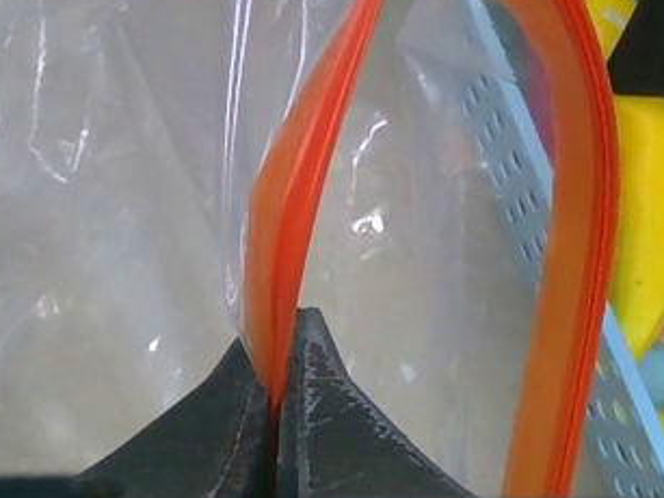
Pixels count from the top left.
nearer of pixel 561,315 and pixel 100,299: pixel 561,315
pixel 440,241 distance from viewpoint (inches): 13.1
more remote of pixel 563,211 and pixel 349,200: pixel 349,200
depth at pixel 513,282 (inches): 13.1
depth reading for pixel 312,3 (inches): 13.6
